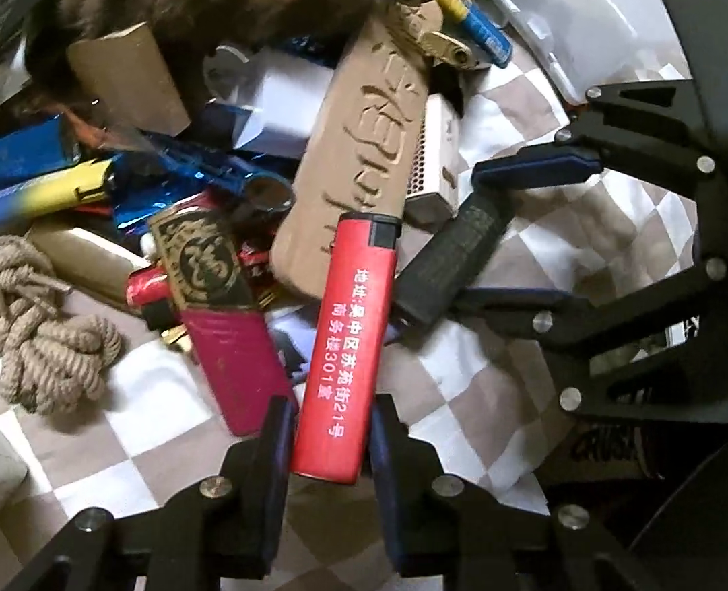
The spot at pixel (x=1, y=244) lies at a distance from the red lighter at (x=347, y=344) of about 114mm.
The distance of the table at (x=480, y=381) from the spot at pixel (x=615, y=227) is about 101mm.
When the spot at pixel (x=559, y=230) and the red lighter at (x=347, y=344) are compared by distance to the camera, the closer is the red lighter at (x=347, y=344).
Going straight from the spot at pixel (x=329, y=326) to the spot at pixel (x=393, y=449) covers 34mm.
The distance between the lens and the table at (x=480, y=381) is 132mm.
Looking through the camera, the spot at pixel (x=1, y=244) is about 93mm away.
